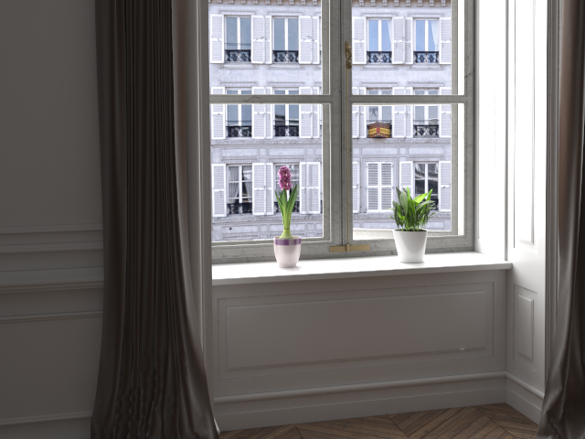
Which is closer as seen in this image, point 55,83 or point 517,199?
point 55,83

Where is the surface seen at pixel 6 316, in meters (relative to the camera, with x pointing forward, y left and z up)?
(3.07, 1.06, -0.36)

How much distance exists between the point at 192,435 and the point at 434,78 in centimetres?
463

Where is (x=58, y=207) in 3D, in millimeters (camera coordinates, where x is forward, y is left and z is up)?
(3081, 883, 49)

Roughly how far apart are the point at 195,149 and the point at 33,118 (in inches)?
24.0

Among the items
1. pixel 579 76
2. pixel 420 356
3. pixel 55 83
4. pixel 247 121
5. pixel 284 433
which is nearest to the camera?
pixel 55 83

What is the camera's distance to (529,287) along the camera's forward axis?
3720 mm

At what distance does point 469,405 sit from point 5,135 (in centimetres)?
244

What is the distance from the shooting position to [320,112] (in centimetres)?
689

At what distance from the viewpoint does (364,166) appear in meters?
6.99

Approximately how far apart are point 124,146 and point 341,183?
1.34 m

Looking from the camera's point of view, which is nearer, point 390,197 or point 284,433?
point 284,433

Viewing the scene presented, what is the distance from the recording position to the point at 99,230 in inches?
122

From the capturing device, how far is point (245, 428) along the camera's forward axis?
3.69 metres

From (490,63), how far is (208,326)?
6.27 ft

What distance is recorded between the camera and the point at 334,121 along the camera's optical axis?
3.96 meters

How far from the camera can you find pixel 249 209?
688 cm

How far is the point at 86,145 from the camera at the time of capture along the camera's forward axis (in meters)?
3.08

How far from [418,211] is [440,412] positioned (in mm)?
948

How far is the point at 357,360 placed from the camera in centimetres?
380

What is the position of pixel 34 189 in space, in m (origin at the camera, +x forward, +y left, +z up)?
(3.05, 0.97, 0.11)

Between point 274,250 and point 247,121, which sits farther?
point 247,121

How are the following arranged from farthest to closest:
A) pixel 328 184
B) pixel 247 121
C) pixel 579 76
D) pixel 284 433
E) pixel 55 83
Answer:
pixel 247 121 → pixel 328 184 → pixel 284 433 → pixel 579 76 → pixel 55 83
